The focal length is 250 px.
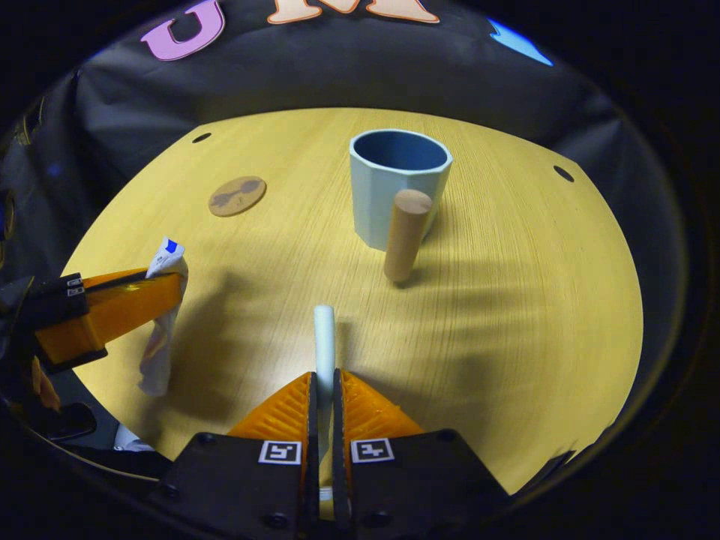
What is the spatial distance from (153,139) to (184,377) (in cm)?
77.1

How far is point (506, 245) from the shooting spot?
0.24 meters

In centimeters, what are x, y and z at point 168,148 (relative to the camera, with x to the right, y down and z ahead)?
(-53.7, -42.0, 44.8)

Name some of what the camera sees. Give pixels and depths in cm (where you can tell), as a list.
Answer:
- coaster (237,196): 28.3 cm
- cup (397,187)
- toothbrush (323,338): 14.4 cm

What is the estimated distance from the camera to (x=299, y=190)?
28.8cm

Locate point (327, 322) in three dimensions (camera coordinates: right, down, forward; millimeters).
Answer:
(-20, 38, 147)

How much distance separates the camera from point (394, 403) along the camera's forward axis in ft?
0.53

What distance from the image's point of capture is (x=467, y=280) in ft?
0.72

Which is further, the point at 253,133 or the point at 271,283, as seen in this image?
the point at 253,133

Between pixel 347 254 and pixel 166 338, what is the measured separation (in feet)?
0.61

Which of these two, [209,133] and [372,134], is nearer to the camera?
[372,134]

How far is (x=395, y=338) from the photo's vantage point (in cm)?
19.0

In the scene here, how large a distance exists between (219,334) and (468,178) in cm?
38.4

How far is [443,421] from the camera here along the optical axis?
0.494ft

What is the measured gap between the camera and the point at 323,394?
130mm

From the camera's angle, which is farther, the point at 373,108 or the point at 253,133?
the point at 373,108

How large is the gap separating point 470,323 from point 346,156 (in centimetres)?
30.7

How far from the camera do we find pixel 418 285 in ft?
0.71
